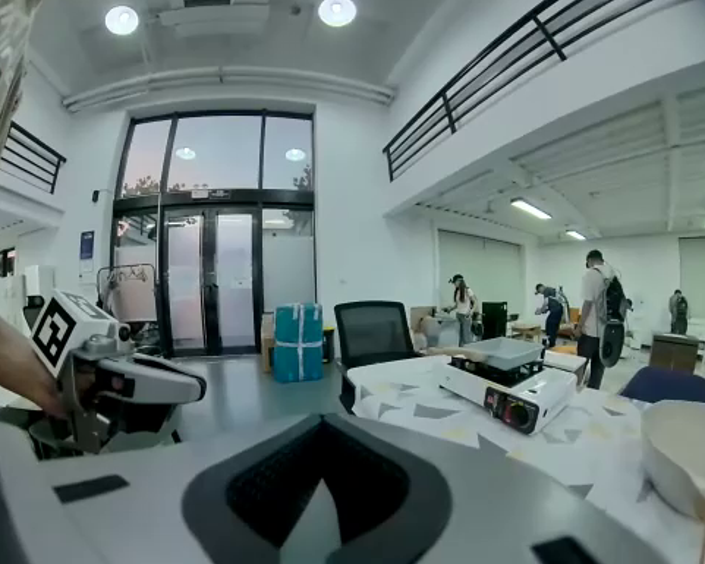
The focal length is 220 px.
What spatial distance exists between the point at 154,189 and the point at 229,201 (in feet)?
4.45

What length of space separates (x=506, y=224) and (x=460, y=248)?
5.211ft

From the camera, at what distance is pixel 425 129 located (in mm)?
2881

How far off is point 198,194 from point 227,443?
407.4 cm

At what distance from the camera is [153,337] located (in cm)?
261.2

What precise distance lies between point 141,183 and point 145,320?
7.609 feet

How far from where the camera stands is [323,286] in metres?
3.50

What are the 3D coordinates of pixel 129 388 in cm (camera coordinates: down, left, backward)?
(8.6, 18.5, -11.7)

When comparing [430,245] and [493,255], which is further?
[493,255]

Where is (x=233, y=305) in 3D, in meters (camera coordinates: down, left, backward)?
(0.353, 1.900, -3.216)

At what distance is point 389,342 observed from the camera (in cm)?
133.2

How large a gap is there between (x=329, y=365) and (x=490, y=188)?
3.67 m

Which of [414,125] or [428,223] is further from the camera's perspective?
[428,223]

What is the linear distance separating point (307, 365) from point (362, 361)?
142.3 centimetres

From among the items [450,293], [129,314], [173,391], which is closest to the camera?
[173,391]

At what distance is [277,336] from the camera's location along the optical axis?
2.27 m

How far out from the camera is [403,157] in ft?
11.36

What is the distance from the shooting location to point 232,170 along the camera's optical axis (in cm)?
323.6

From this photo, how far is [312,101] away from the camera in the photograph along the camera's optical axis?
11.568 ft

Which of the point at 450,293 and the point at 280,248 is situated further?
the point at 450,293

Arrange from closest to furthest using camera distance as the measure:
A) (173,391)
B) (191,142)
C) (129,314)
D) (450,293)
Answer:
(173,391)
(129,314)
(191,142)
(450,293)

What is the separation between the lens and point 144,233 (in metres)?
2.67

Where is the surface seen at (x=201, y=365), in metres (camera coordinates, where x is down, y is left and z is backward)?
(1.211, 2.218, -2.659)
